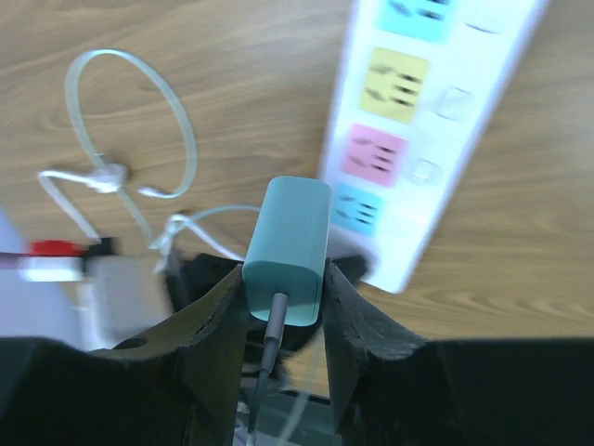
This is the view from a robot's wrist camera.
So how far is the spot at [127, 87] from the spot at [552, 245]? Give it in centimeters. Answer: roughly 34.1 centimeters
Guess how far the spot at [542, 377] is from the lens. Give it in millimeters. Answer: The spot at [542, 377] sits about 32 millimeters away.
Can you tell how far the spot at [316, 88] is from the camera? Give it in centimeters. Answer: Somewhere near 23.9 centimeters.
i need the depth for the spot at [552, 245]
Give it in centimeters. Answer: I'd estimate 23.2 centimeters.
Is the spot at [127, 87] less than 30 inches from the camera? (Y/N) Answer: Y
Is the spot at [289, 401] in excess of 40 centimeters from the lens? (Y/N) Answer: Y
